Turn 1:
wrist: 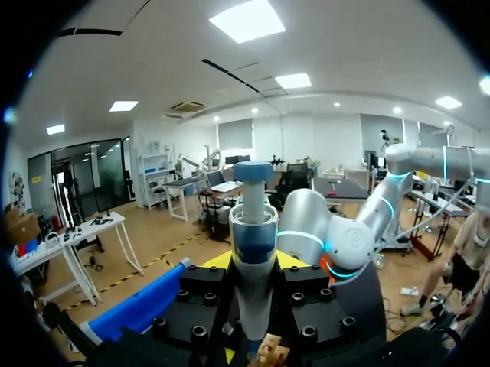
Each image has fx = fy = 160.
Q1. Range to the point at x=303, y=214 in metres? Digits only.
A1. 0.3

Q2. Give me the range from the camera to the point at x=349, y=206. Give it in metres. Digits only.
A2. 3.3

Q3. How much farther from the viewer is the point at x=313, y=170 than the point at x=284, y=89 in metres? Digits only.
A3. 0.9

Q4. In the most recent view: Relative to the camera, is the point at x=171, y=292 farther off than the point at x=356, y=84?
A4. No.

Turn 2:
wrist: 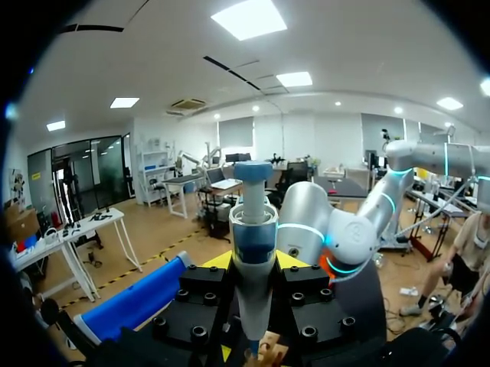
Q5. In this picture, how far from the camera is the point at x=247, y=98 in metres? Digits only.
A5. 3.6

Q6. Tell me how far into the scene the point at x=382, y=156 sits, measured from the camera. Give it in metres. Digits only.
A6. 3.9

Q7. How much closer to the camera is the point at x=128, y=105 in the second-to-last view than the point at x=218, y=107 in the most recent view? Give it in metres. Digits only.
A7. 1.7

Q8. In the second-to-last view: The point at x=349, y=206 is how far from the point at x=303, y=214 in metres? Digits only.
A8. 3.7

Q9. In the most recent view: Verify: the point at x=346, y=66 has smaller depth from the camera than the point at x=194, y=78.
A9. Yes.

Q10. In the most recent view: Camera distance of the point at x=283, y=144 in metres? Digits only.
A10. 5.2

